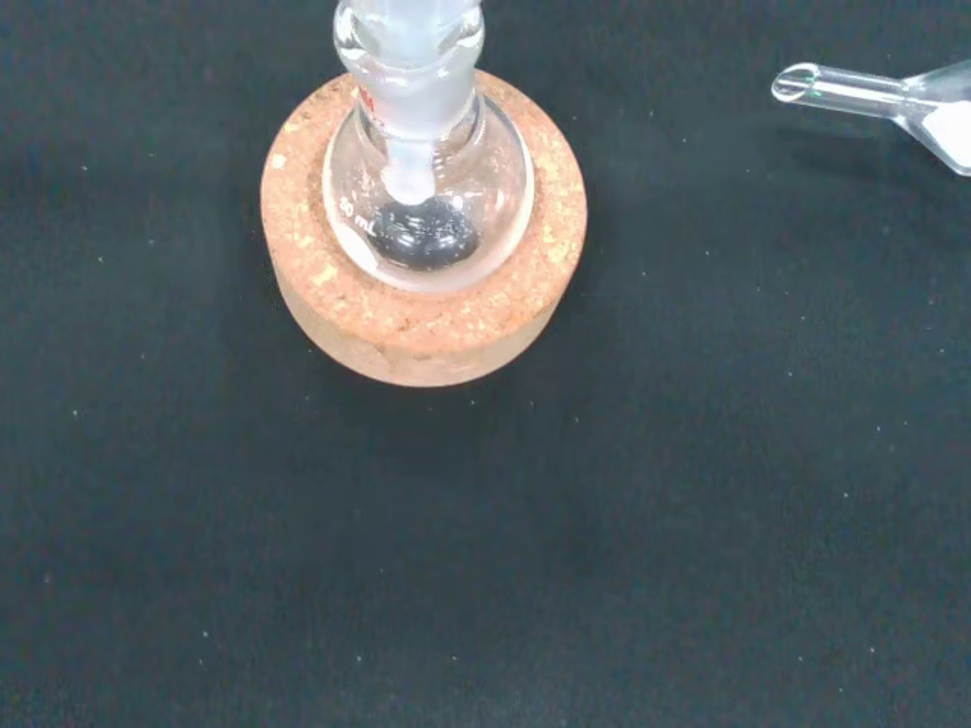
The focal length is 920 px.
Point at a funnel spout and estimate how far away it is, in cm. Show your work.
Pixel: (807, 84)
Endpoints: (776, 79), (904, 100)
Size in the image = √((904 - 776)² + (100 - 79)²) = 130 px
True size ≈ 3.7 cm
Distance from the camera = focal length · true size / size in the image = 920 · 3.7 / 130 = 26.2 cm
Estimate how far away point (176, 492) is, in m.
0.22
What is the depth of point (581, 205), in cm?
23.1
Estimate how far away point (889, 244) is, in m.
0.27
